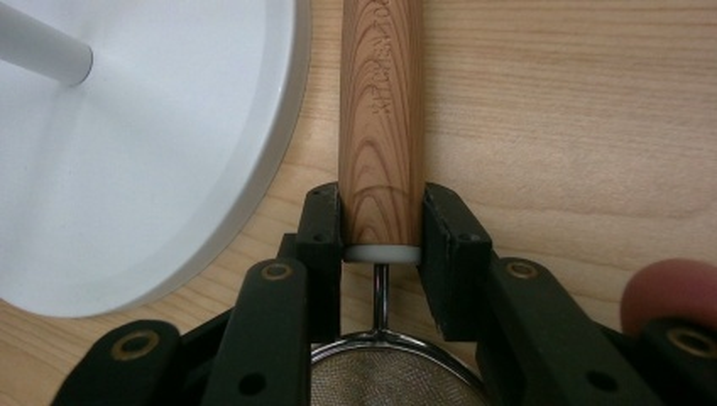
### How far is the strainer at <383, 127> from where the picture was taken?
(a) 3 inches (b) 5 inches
(a) 3 inches

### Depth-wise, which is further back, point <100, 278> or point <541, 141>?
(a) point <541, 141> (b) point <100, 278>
(b) point <100, 278>

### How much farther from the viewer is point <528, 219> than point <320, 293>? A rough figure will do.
1 inch

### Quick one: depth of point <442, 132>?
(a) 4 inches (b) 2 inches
(a) 4 inches

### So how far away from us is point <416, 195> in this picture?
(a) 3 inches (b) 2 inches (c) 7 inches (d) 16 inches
(a) 3 inches

